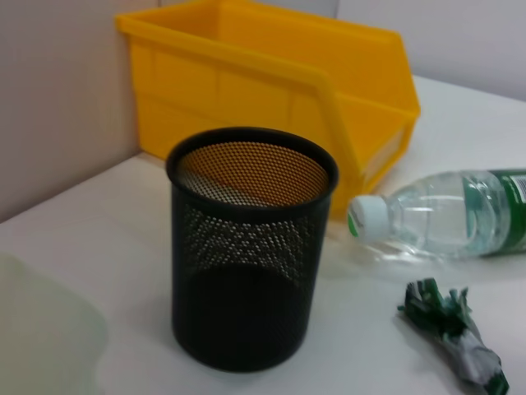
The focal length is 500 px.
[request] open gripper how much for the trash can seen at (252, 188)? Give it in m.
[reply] 0.072 m
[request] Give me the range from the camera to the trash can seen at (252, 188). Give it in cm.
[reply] 29.4 cm
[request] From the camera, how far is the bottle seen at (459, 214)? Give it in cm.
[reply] 33.1 cm
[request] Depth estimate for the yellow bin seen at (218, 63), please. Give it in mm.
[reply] 363 mm
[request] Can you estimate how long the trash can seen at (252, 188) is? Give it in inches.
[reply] 5.1 in
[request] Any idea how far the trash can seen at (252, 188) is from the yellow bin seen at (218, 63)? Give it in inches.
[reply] 4.6 in
